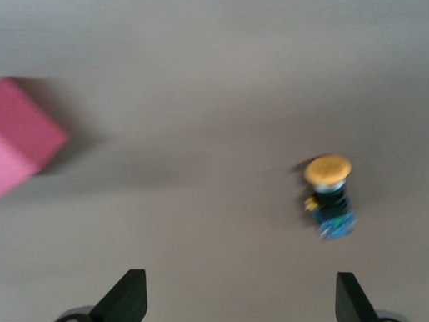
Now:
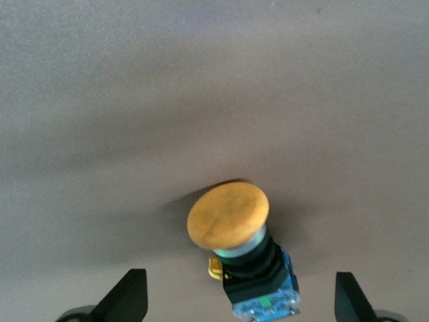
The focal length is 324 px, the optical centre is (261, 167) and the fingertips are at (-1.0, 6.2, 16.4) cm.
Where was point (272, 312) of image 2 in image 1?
[338, 230]
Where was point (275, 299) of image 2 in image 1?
[342, 222]
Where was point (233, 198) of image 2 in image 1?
[330, 162]
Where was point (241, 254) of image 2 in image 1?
[329, 191]
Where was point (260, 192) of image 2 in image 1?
[344, 160]
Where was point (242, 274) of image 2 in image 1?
[328, 204]
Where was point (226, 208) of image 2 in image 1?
[327, 166]
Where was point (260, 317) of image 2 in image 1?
[331, 233]
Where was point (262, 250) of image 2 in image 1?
[340, 191]
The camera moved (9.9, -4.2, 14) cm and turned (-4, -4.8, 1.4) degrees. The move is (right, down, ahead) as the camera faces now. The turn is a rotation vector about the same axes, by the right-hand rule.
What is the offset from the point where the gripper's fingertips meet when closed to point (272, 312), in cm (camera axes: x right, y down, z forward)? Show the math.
Match in image 1: (338, 230)
Lens distortion: small
Corrected for the turn = (338, 230) rotated by (4, 4.8, -1.4) degrees = (368, 206)
Disparity in y = 206 − 312 = -106 px
Pixels from centre = 206 − 167 = 39 px
Depth = (focal length × move down − pixels from centre × move ahead) / disparity = (324 × (-4.2) − 39 × 14) / (-106) = (-1360.8 − 546) / (-106) = -1906.8 / (-106) = 18.0 cm
Right of the camera = (x − centre x) × depth / focal length = (272 − 261) × 18.0 / 324 = 0.6 cm
Down from the camera = (y − centre y) × depth / focal length = (312 − 167) × 18.0 / 324 = 8.1 cm
From the fingertips = (right, down, depth) − fingertips = (0.6, 8.1, 18.0) − (-1.0, 6.2, 16.4) = (1.6, 1.9, 1.6) cm
Between the fingers? no
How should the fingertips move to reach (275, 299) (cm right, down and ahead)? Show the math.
Match in image 1: (342, 222)
Lens distortion: small
Corrected for the turn = (342, 222) rotated by (4, 4.8, -1.4) degrees = (372, 198)
Disparity in y = 198 − 299 = -101 px
Pixels from centre = 198 − 167 = 31 px
Depth = (focal length × move down − pixels from centre × move ahead) / disparity = (324 × (-4.2) − 31 × 14) / (-101) = (-1360.8 − 434) / (-101) = -1794.8 / (-101) = 17.8 cm
Right of the camera = (x − centre x) × depth / focal length = (275 − 261) × 17.8 / 324 = 0.8 cm
Down from the camera = (y − centre y) × depth / focal length = (299 − 167) × 17.8 / 324 = 7.3 cm
From the fingertips = (right, down, depth) − fingertips = (0.8, 7.3, 17.8) − (-1.0, 6.2, 16.4) = (1.8, 1.1, 1.4) cm
Between the fingers? maybe
